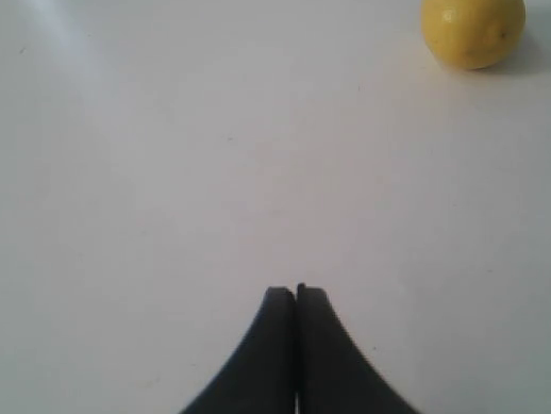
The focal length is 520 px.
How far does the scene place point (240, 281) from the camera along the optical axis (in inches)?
10.15

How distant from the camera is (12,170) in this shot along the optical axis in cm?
34.7

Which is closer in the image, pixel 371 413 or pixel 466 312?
pixel 371 413

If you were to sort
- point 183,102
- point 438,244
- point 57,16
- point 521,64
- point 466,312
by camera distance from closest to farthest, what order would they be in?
point 466,312, point 438,244, point 521,64, point 183,102, point 57,16

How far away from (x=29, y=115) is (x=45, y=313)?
175 mm

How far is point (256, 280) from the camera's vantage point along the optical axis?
256 millimetres

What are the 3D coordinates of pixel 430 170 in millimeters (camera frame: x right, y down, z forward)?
(83, -19, 277)

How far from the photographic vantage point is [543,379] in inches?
8.00

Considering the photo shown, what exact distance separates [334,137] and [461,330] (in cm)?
13.3

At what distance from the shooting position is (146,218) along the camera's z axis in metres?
0.297

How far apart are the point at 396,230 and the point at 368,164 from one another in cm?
4.7

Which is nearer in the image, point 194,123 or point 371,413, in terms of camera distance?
point 371,413

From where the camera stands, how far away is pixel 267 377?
8.1cm

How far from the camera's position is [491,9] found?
0.279 meters

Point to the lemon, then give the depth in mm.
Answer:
(472, 17), 281 mm

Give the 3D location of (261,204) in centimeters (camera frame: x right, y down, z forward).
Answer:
(-0.8, -0.1, 28.6)

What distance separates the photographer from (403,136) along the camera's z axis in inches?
11.67

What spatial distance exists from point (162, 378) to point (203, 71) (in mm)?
222
